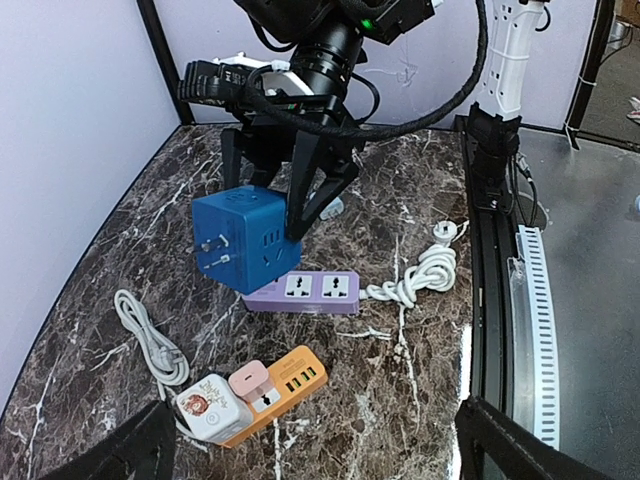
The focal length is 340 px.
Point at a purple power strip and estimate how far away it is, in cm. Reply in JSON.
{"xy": [303, 292], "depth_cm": 44.9}
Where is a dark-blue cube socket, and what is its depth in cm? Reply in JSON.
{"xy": [243, 249], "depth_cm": 21.8}
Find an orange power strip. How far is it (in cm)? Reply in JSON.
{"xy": [298, 374], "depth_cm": 37.8}
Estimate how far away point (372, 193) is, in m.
0.591
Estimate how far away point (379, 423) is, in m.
0.356
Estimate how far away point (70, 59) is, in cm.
50.0
